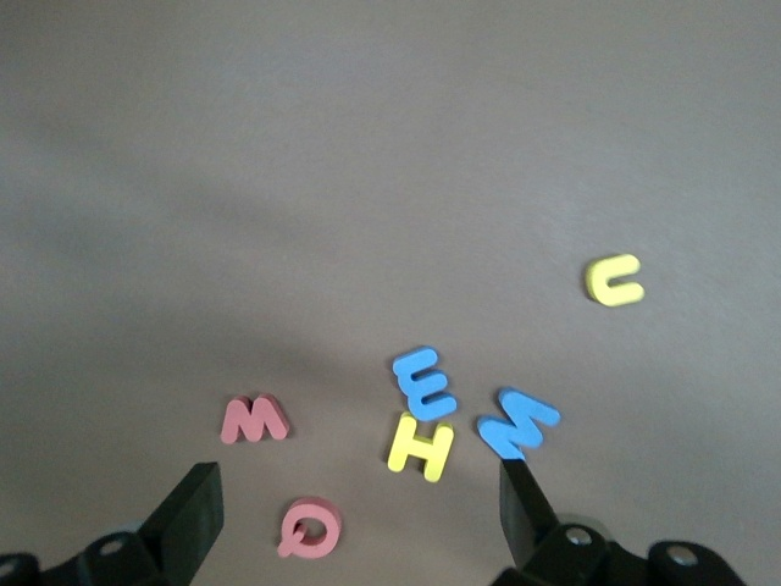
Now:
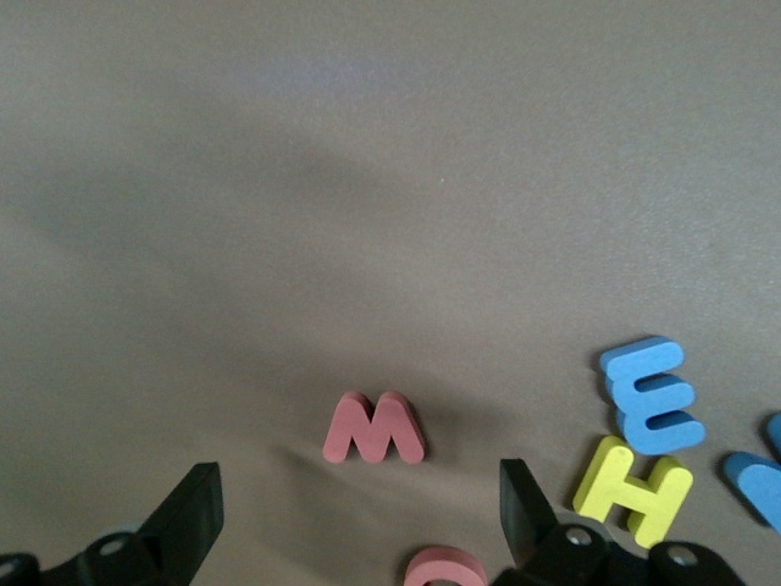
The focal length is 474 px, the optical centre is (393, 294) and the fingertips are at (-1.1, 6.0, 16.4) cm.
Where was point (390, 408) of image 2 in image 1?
[262, 404]
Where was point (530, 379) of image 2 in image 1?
[351, 378]
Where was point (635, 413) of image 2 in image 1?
[413, 395]
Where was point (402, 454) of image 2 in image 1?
[272, 434]
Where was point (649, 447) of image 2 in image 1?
[425, 416]
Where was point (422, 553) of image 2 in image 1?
[295, 502]
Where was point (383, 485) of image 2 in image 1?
[264, 457]
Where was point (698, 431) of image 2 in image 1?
[453, 403]
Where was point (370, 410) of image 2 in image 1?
[250, 407]
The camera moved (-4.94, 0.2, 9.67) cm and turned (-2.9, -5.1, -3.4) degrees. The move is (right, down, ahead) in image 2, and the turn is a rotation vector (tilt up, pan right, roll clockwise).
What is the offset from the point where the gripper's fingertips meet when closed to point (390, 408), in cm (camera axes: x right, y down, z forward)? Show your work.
In image 1: (262, 404)
Lens distortion: small
With the camera's turn undone = (262, 404) rotated by (2.9, 5.1, 3.4) degrees = (302, 371)
Parallax in x = 302 - 390 = -88 px
Pixels from centre = 302 - 393 = -91 px
Depth = (focal length * move right - pixels from centre * move ahead) / parallax = (474 * (-4.94) - (-91) * 9.67) / (-88) = (-2341.56 - (-879.97)) / (-88) = -1461.59 / (-88) = 16.6 cm
Right of the camera = (x - centre x) * depth / focal length = (390 - 393) * 16.6 / 474 = -0.1 cm
Down from the camera = (y - centre y) * depth / focal length = (408 - 294) * 16.6 / 474 = 4.0 cm
From the fingertips = (right, down, depth) - fingertips = (-0.1, 4.0, 16.6) - (-1.1, 6.0, 16.4) = (1.0, -2.0, 0.2) cm
Would closing now pinch that exact spot? no
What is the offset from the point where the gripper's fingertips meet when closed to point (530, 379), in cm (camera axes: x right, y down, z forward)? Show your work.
In image 1: (351, 378)
Lens distortion: small
With the camera's turn undone = (351, 378) rotated by (2.9, 5.1, 3.4) degrees = (389, 352)
Parallax in x = 389 - 530 = -141 px
Pixels from centre = 389 - 393 = -4 px
Depth = (focal length * move right - pixels from centre * move ahead) / parallax = (474 * (-4.94) - (-4) * 9.67) / (-141) = (-2341.56 - (-38.68)) / (-141) = -2302.88 / (-141) = 16.3 cm
Right of the camera = (x - centre x) * depth / focal length = (530 - 393) * 16.3 / 474 = 4.7 cm
Down from the camera = (y - centre y) * depth / focal length = (379 - 294) * 16.3 / 474 = 2.9 cm
From the fingertips = (right, down, depth) - fingertips = (4.7, 2.9, 16.3) - (-1.1, 6.0, 16.4) = (5.8, -3.1, -0.1) cm
Would closing now pinch that exact spot? no
